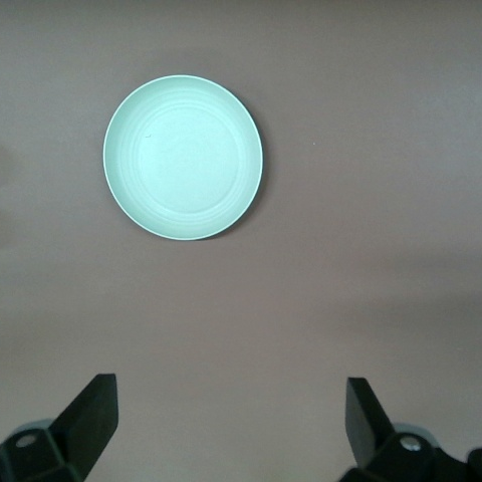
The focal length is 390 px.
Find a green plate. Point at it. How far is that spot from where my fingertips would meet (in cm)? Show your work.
Where the fingertips would meet: at (235, 384), depth ~ 16.4 cm
Green plate: at (184, 157), depth ~ 56.6 cm
Forward = object depth - fingertip depth = 56.6 - 16.4 = 40.2 cm
Right of the fingertips ~ -10.0 cm
Down from the fingertips ~ -18.4 cm
Straight-line distance = sqrt(forward**2 + right**2 + down**2) = sqrt(40.2**2 + (-10.0)**2 + (-18.4)**2) = 45.3 cm
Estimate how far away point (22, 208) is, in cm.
59.8
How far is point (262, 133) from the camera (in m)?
0.556
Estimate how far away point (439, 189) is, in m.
0.553
